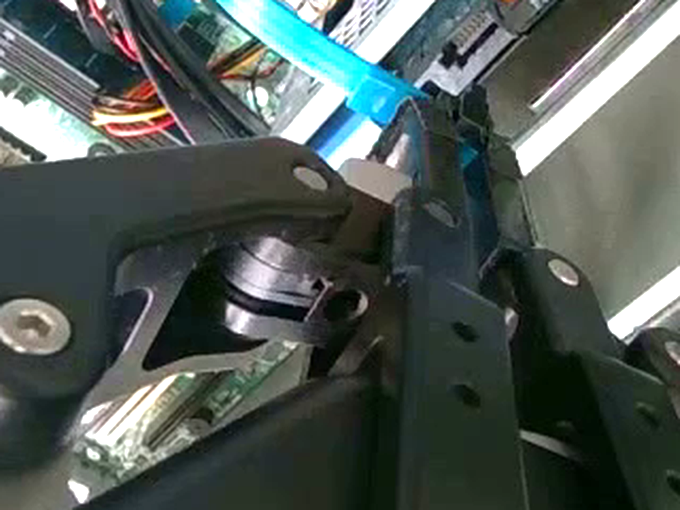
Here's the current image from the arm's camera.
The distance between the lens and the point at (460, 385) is 8.3 cm.
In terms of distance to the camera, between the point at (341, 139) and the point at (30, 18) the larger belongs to the point at (30, 18).
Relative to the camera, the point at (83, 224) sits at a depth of 8.4 cm.
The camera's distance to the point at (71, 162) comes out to 9.1 cm.
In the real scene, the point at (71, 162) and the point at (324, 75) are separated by 8.3 cm, point to point.
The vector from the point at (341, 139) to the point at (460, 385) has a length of 10.3 cm.
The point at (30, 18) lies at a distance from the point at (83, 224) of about 23.0 cm.
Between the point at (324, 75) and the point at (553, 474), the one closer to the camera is the point at (553, 474).
